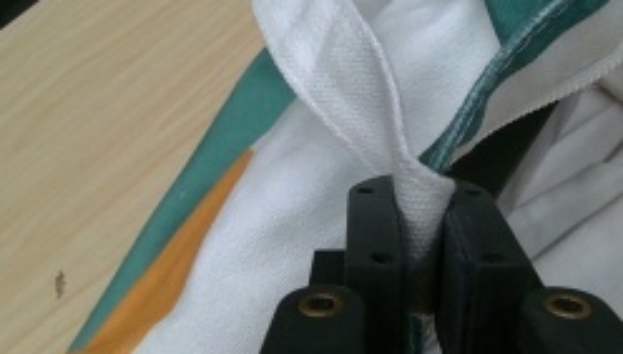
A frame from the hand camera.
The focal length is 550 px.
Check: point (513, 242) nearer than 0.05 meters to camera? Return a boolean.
False
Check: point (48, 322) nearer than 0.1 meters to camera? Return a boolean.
False
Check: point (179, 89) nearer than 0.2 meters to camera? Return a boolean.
False
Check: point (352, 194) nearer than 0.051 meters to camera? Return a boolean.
False
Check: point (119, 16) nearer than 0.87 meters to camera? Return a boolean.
True
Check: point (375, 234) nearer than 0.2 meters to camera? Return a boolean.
True
